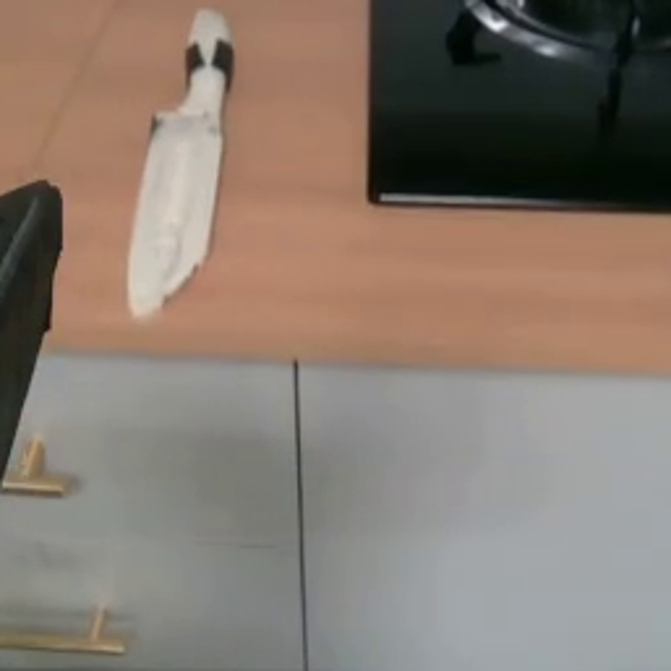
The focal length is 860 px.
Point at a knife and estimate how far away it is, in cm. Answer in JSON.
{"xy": [189, 137], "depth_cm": 47.6}
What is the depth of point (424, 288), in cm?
41.2
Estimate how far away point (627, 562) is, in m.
0.542
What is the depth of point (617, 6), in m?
0.573
